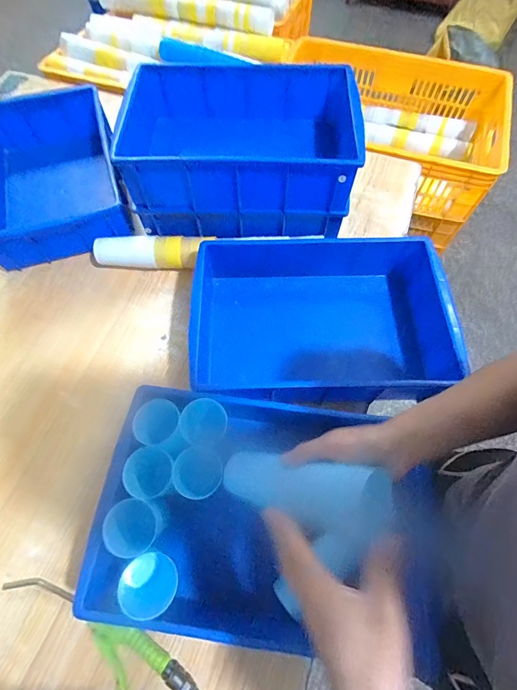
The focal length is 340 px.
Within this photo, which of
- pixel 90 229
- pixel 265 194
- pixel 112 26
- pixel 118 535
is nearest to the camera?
pixel 118 535

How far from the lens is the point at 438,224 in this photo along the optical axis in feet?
3.278

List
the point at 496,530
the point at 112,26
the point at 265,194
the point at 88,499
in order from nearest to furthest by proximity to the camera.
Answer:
the point at 496,530, the point at 88,499, the point at 265,194, the point at 112,26

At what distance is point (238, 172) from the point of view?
1.855 ft

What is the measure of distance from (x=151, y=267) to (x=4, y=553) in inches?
20.39

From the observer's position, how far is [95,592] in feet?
1.239

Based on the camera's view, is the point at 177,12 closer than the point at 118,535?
No

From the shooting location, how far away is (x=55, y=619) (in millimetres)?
458

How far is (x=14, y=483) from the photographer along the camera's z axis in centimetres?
53.3

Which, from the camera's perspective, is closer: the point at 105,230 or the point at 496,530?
the point at 496,530

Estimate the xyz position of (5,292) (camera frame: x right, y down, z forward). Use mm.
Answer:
(-517, -107, 693)

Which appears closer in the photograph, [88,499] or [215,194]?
[88,499]

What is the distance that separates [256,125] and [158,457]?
70.3 cm

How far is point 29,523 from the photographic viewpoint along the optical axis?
19.97 inches

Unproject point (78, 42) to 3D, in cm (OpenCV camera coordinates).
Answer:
(-54.0, -90.5, 101.3)

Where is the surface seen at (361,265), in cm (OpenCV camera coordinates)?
(19.2, -15.0, 63.4)

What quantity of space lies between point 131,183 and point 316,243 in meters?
0.342

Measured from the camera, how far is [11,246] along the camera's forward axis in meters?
0.661

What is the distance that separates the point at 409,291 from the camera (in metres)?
0.634

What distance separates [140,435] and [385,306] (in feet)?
1.592

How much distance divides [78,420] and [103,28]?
1226 mm

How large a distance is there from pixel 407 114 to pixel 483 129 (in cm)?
24.5

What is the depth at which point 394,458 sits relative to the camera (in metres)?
0.329
